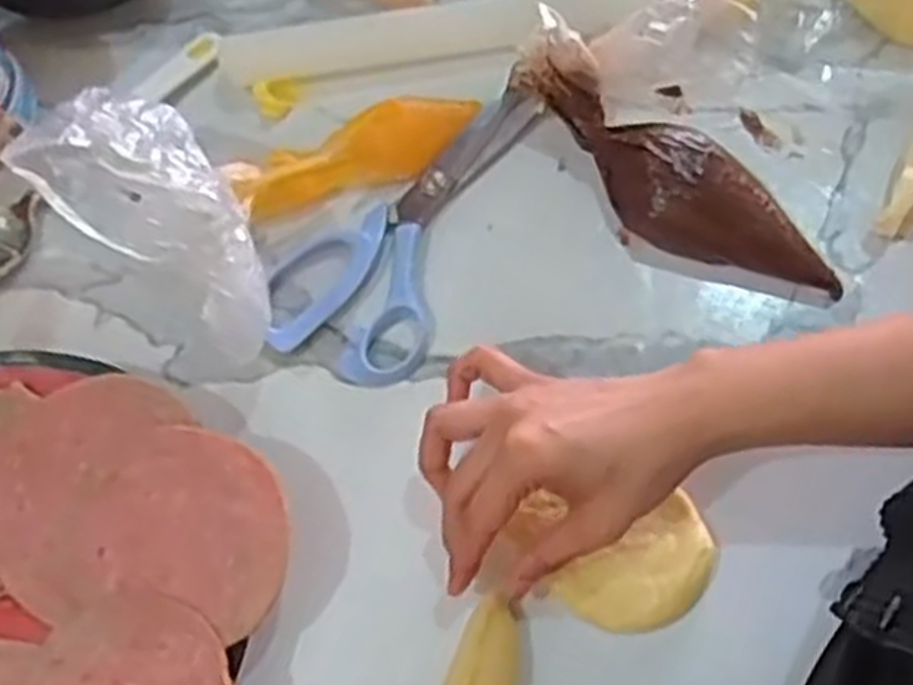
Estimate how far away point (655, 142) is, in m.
0.508
